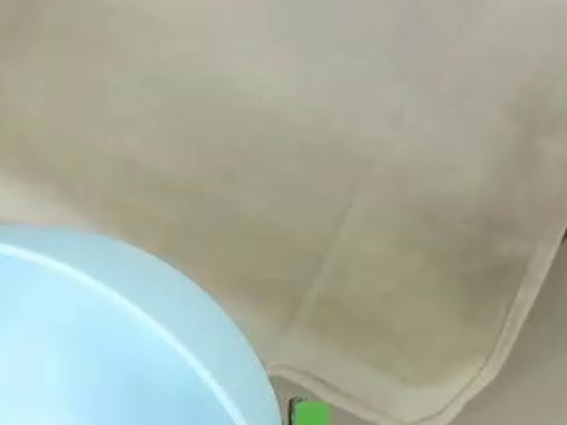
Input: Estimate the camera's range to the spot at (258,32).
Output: Depth: 36.2 cm.
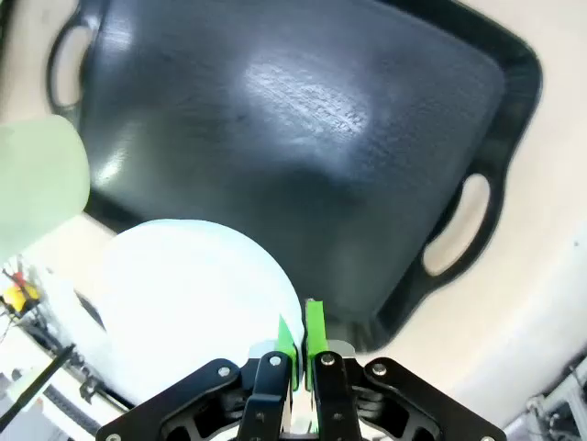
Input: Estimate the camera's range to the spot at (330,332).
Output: Depth: 29.1 cm.
